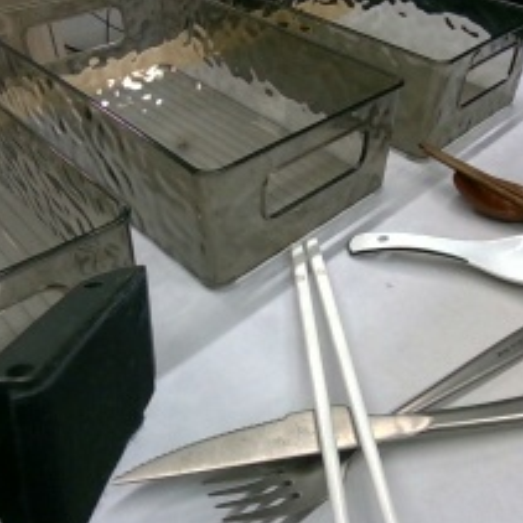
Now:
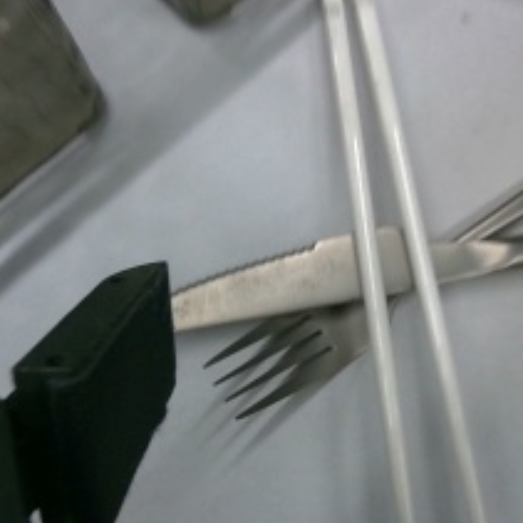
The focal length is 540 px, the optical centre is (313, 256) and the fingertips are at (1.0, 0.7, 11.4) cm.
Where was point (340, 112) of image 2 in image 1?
[305, 335]
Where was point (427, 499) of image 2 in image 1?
out of view
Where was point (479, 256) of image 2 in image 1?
[409, 424]
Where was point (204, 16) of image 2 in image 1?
[217, 283]
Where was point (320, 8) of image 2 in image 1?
[293, 278]
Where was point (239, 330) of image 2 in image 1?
[229, 479]
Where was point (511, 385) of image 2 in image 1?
out of view
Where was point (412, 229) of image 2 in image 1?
[356, 407]
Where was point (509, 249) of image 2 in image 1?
[431, 419]
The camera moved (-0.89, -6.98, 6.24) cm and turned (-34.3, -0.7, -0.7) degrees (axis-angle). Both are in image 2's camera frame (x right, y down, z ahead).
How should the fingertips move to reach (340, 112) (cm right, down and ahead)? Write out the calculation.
In image 1: (305, 335)
Lens distortion: small
Without the rotation = (305, 335) rotated by (34.3, 0.7, 0.7) degrees = (312, -7)
Shift in y = -7 - 112 = -119 px
Pixels from centre = -7 - 256 = -263 px
Depth = (focal length * move down - pixels from centre * move ahead) / shift = (540 * (-6.98) - (-263) * 6.24) / (-119) = (-3769.2 - (-1641.12)) / (-119) = -2128.08 / (-119) = 17.9 cm
Right of the camera = (x - centre x) * depth / focal length = (340 - 313) * 17.9 / 540 = 0.9 cm
Down from the camera = (y - centre y) * depth / focal length = (112 - 256) * 17.9 / 540 = -4.8 cm
Offset = (right, down, depth) - fingertips = (0.9, -4.8, 17.9) - (1.0, 0.7, 11.4) = (-0.1, -5.5, 6.5) cm
Between the fingers? no
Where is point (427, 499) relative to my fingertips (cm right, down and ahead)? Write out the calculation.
In image 1: out of view, so can't triangulate
Estimated depth: about 15.9 cm
Right of the camera = (x - centre x) * depth / focal length = (427 - 313) * 15.9 / 540 = 3.4 cm
Down from the camera = (y - centre y) * depth / focal length = (499 - 256) * 15.9 / 540 = 7.2 cm
Offset = (right, down, depth) - fingertips = (3.4, 7.2, 15.9) - (1.0, 0.7, 11.4) = (2.4, 6.5, 4.5) cm
Between the fingers? no
